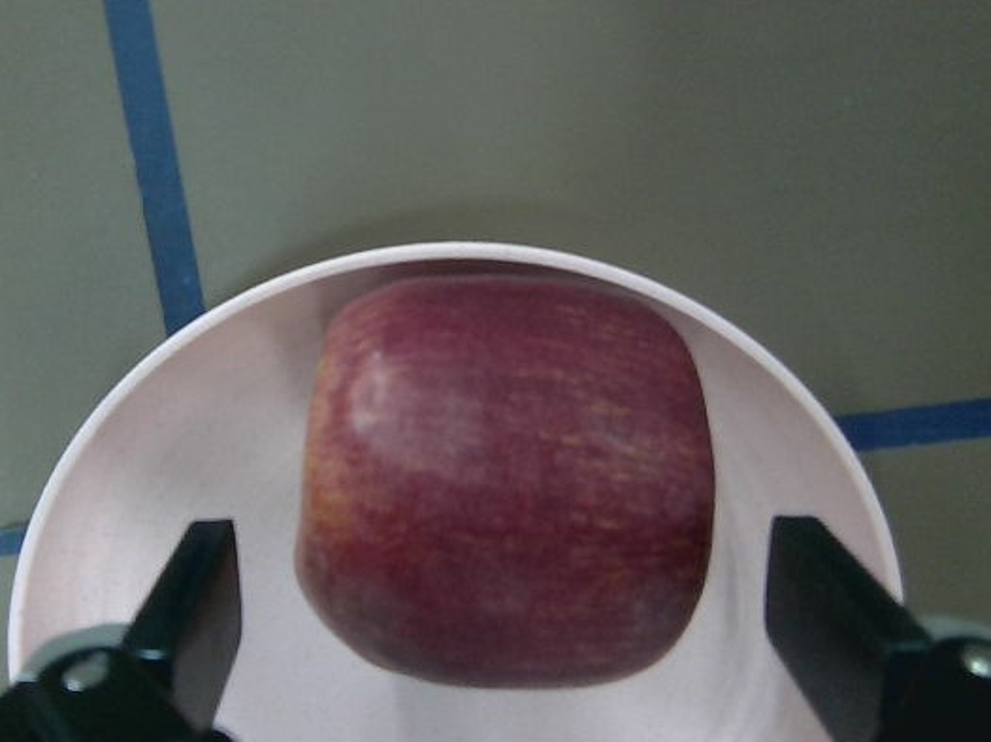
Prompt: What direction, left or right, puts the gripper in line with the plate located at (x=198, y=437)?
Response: Left.

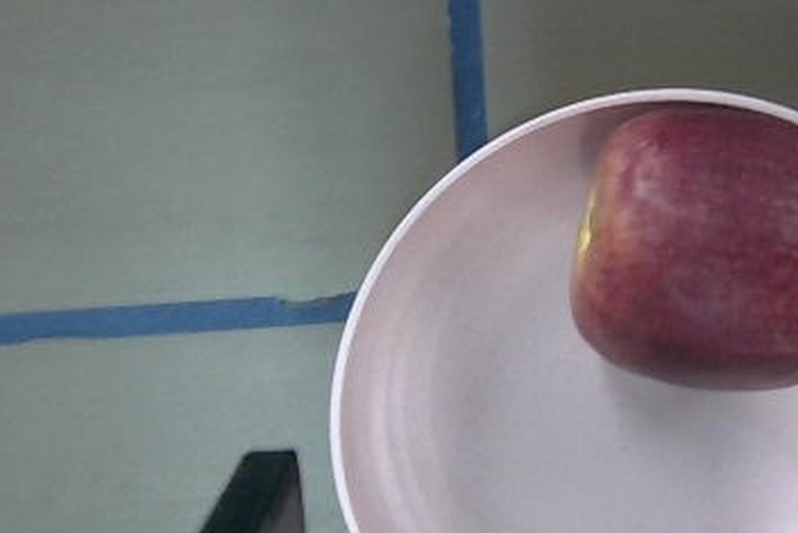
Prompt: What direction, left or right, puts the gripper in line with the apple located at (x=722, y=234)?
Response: Right.

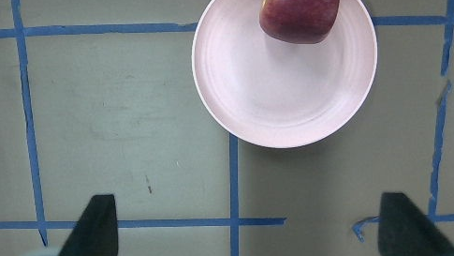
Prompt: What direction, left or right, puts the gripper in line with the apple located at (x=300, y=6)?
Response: Right.

